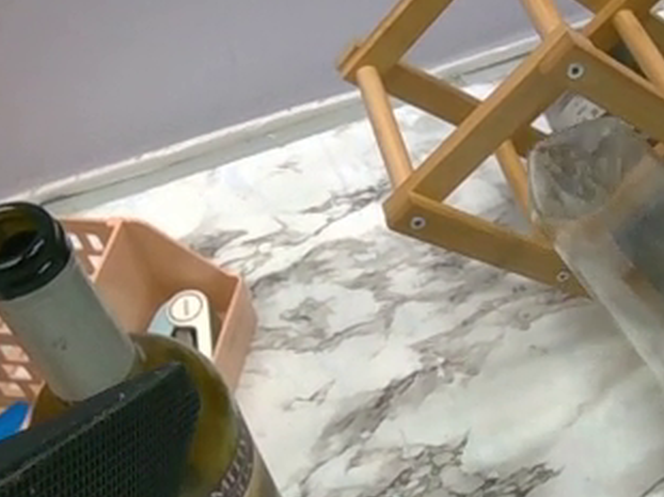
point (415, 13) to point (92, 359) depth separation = 0.180m.
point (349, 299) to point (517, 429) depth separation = 0.081m.
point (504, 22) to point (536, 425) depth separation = 0.208m.
